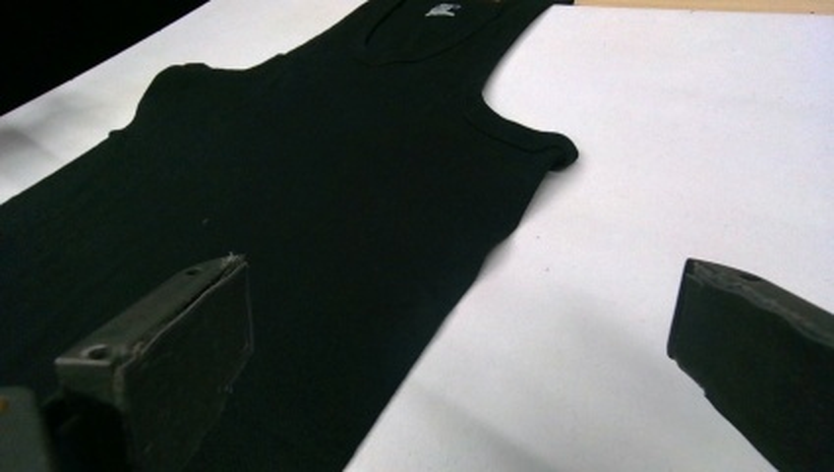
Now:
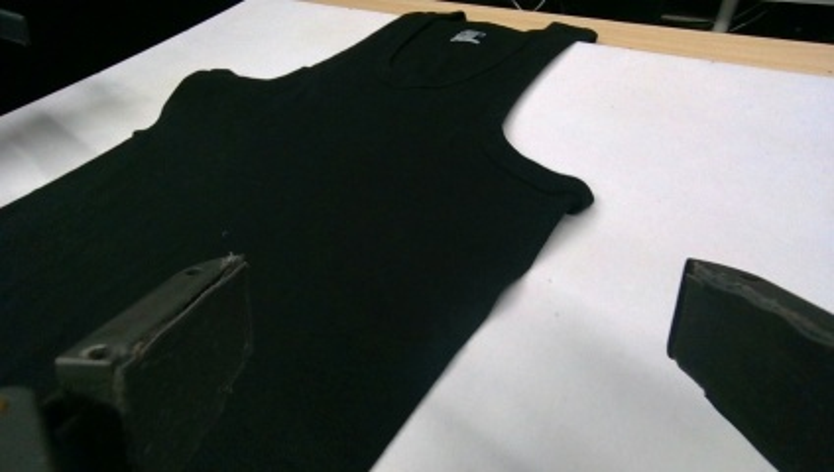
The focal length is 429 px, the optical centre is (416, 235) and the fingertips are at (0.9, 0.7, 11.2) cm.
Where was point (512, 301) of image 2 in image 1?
[500, 260]
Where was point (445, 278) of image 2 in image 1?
[431, 244]
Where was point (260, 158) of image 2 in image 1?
[238, 145]
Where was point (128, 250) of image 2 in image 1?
[109, 247]
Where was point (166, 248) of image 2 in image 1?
[147, 241]
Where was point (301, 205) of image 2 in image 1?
[283, 187]
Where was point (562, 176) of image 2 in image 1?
[545, 134]
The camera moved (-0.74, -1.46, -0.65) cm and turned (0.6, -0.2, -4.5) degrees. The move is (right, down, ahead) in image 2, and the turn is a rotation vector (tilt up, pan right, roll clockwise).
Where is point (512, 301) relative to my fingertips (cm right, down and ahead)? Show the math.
Same point in image 1: (500, 260)
Lens distortion: small
Without the rotation = (500, 260) rotated by (-0.6, 0.2, 4.5) degrees = (499, 271)
Shift in y = 271 - 301 = -30 px
Pixels from centre = 271 - 235 = 36 px
Depth = (focal length · move down - pixels from centre · move ahead) / shift = (429 · (-1.46) - 36 · (-0.65)) / (-30) = (-626.34 - (-23.4)) / (-30) = -602.94 / (-30) = 20.1 cm
Right of the camera = (x - centre x) · depth / focal length = (512 - 416) · 20.1 / 429 = 4.5 cm
Down from the camera = (y - centre y) · depth / focal length = (301 - 235) · 20.1 / 429 = 3.1 cm
Offset = (right, down, depth) - fingertips = (4.5, 3.1, 20.1) - (0.9, 0.7, 11.2) = (3.6, 2.4, 8.9) cm
If I closed now, would that point be between the fingertips? no
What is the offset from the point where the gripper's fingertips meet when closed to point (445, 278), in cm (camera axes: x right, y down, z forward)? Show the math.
Same point in image 1: (431, 244)
Lens distortion: small
Without the rotation = (431, 244) rotated by (-0.6, 0.2, 4.5) degrees = (432, 250)
Shift in y = 250 - 278 = -28 px
Pixels from centre = 250 - 235 = 15 px
Depth = (focal length · move down - pixels from centre · move ahead) / shift = (429 · (-1.46) - 15 · (-0.65)) / (-28) = (-626.34 - (-9.75)) / (-28) = -616.59 / (-28) = 22.0 cm
Right of the camera = (x - centre x) · depth / focal length = (445 - 416) · 22.0 / 429 = 1.5 cm
Down from the camera = (y - centre y) · depth / focal length = (278 - 235) · 22.0 / 429 = 2.2 cm
Offset = (right, down, depth) - fingertips = (1.5, 2.2, 22.0) - (0.9, 0.7, 11.2) = (0.6, 1.5, 10.8) cm
If I closed now, would that point be between the fingertips? no
